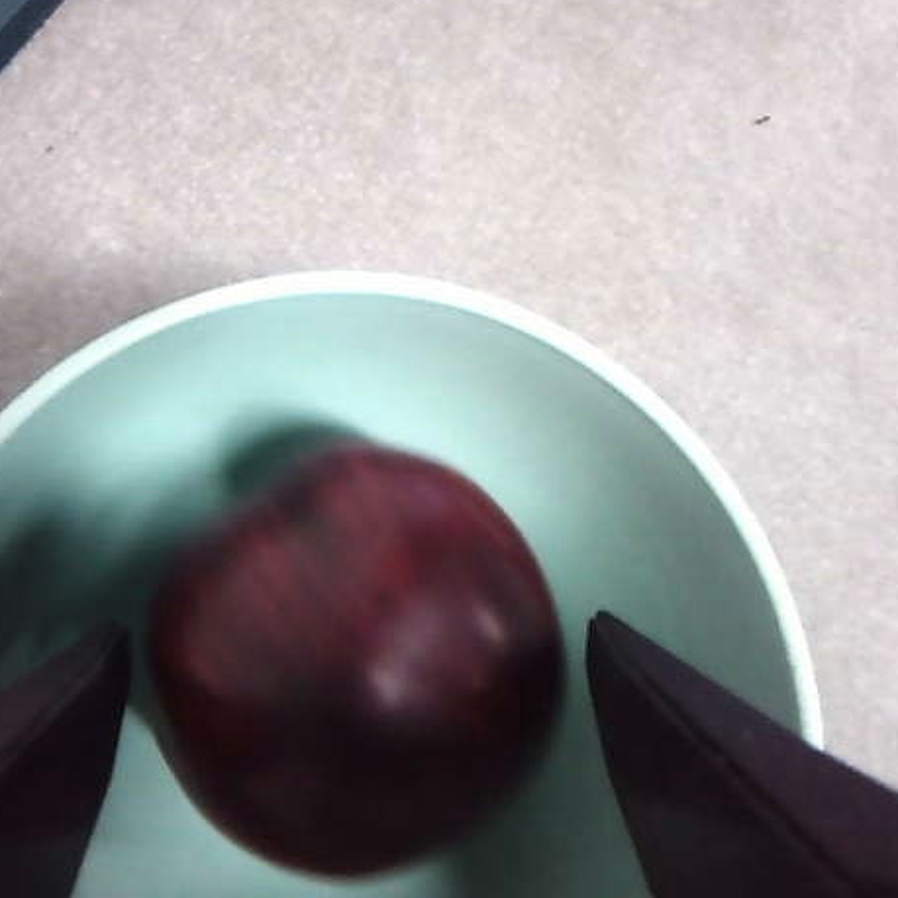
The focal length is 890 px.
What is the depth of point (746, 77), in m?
0.219
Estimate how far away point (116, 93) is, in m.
0.192
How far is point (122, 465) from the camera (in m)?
0.139
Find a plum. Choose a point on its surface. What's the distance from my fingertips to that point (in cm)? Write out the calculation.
Where the fingertips would meet: pixel (369, 642), depth: about 12.3 cm
Plum: pixel (357, 651), depth: about 10.3 cm
Ahead = object depth - fingertip depth = 10.3 - 12.3 = -2.0 cm
Right of the fingertips: about -0.1 cm
Down from the fingertips: about -0.4 cm
Total distance = sqrt(ahead^2 + right^2 + down^2) = sqrt((-2.0)^2 + (-0.1)^2 + (-0.4)^2) = 2.0 cm
